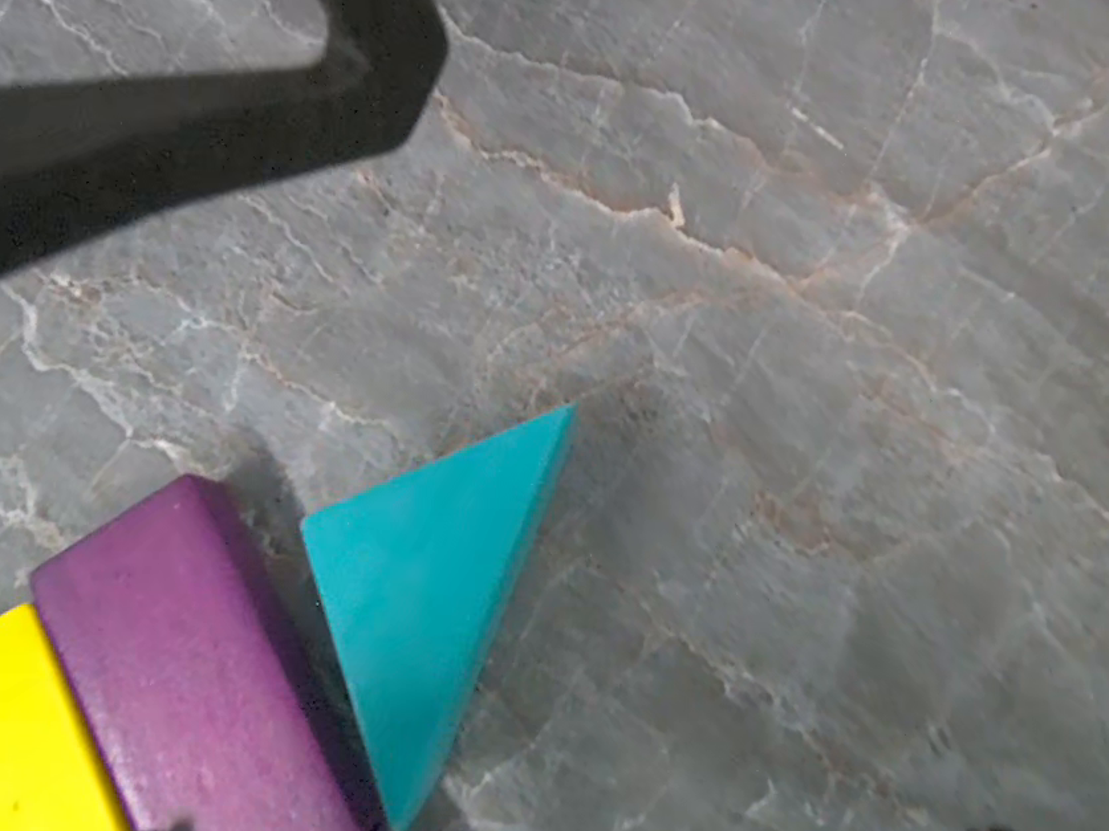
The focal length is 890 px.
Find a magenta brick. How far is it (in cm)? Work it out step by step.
Position in the image: (155, 599)
Edge pixels: (102, 757), (305, 666)
Span in pixels = sqrt((305 - 102)**2 + (757 - 666)**2) = 222 px
Physical span ~ 3.2 cm
Depth = focal length * physical span / span in pixels = 890 * 3.2 / 222 = 12.8 cm
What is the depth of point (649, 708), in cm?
14.6
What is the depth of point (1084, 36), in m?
0.171
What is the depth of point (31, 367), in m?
0.160
